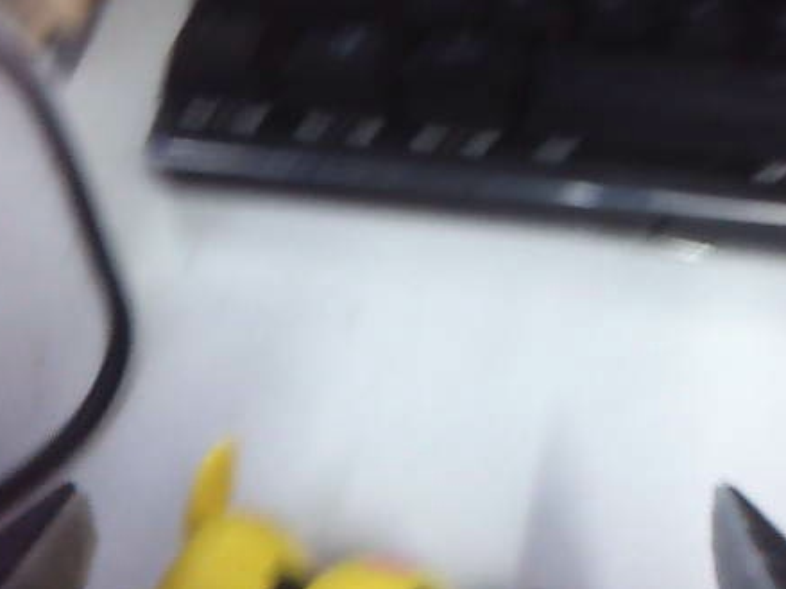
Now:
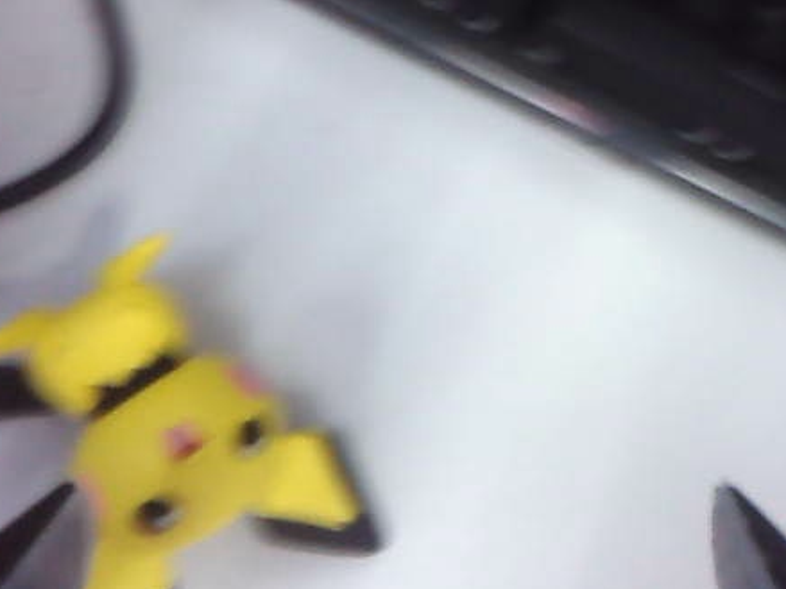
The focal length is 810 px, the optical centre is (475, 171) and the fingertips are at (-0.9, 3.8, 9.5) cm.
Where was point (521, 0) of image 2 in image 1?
[503, 98]
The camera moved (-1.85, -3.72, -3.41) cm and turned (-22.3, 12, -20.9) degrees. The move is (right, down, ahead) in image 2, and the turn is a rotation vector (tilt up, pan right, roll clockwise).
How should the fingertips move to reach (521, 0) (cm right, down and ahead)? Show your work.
Match in image 1: (503, 98)
Lens distortion: small
With the camera's turn undone = (503, 98) rotated by (22.3, -12, 20.9) degrees = (417, -262)
Parallax in y = -262 - 0 = -262 px
Pixels from centre = -262 - 171 = -433 px
Depth = (focal length * move down - pixels from centre * move ahead) / parallax = (810 * (-3.72) - (-433) * (-3.41)) / (-262) = (-3013.2 - 1476.53) / (-262) = -4489.73 / (-262) = 17.1 cm
Right of the camera = (x - centre x) * depth / focal length = (521 - 475) * 17.1 / 810 = 1.0 cm
Down from the camera = (y - centre y) * depth / focal length = (0 - 171) * 17.1 / 810 = -3.6 cm
From the fingertips = (right, down, depth) - fingertips = (1.0, -3.6, 17.1) - (-0.9, 3.8, 9.5) = (1.9, -7.4, 7.6) cm
Is that point where the fingertips would close? no
